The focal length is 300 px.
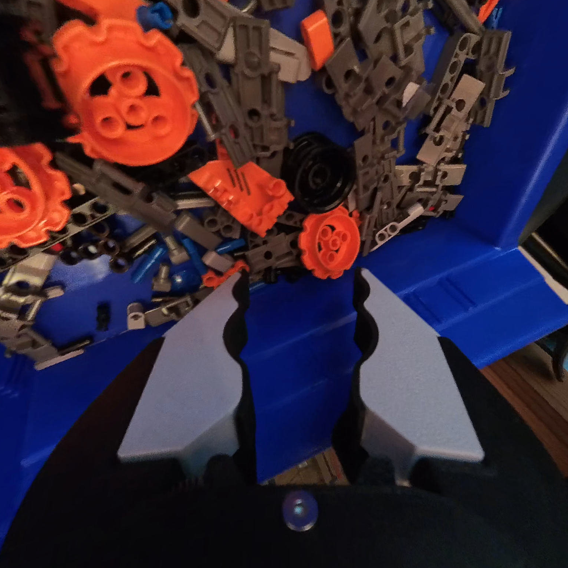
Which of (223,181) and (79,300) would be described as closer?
(223,181)

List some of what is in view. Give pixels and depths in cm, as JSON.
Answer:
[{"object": "small orange wheel", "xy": [330, 242], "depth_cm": 16.0}, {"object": "black wheel", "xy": [318, 172], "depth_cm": 14.0}, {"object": "blue bin", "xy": [458, 286], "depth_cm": 16.3}]

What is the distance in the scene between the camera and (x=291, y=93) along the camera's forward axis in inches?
4.99

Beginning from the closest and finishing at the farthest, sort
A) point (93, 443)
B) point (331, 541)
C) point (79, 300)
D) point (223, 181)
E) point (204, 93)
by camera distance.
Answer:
point (331, 541), point (93, 443), point (204, 93), point (223, 181), point (79, 300)

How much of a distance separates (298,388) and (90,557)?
102mm

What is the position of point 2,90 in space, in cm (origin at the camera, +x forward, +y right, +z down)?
(6.5, -5.5, -3.8)

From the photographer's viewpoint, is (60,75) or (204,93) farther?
(204,93)

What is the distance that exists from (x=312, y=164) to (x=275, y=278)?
63 millimetres

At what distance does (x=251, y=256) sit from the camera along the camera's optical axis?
15.8 cm

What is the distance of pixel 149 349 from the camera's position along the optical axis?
89 millimetres

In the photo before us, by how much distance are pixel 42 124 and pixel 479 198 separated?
19.6 cm

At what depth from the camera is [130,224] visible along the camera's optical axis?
0.135m

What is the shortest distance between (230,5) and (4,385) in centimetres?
17.6

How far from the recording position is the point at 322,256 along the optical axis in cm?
16.2

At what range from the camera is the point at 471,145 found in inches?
6.48

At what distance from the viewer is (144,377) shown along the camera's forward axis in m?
0.079

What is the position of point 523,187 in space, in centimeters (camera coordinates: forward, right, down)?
(14.7, 12.2, -4.9)

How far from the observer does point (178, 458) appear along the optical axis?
0.060 meters
